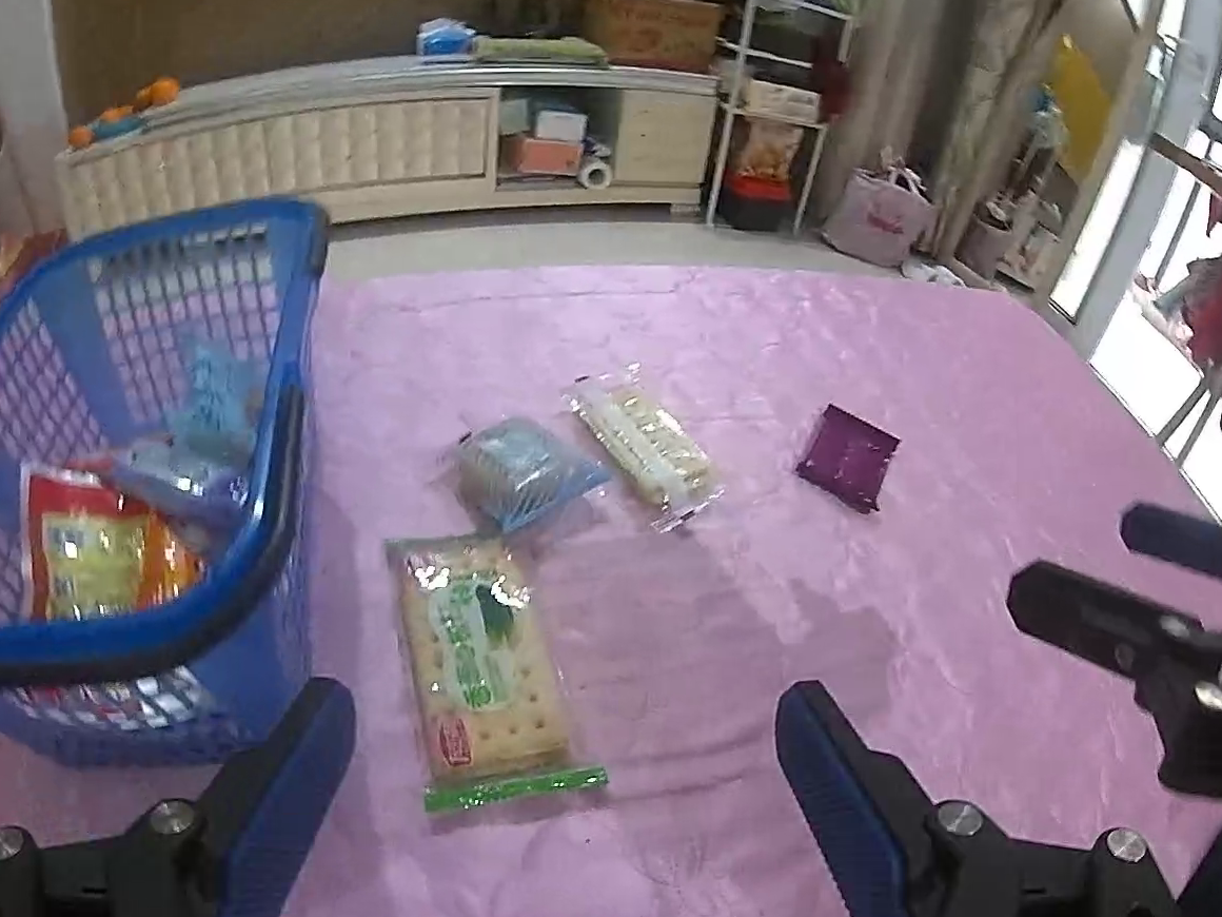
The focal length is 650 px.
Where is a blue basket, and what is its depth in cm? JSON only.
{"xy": [23, 361], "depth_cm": 23.1}
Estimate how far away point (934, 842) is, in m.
0.065
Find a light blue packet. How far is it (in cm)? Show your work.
Pixel: (519, 472)
Edges: (464, 506), (566, 440)
Size in the image = sqrt((566 - 464)**2 + (506 - 440)**2) = 121 px
Real size ~ 5.9 cm
Depth = focal length * real size / size in the image = 650 * 5.9 / 121 = 31.7 cm
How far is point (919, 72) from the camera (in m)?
1.243
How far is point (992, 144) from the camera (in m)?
1.341
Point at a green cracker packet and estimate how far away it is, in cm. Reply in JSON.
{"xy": [483, 658], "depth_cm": 24.8}
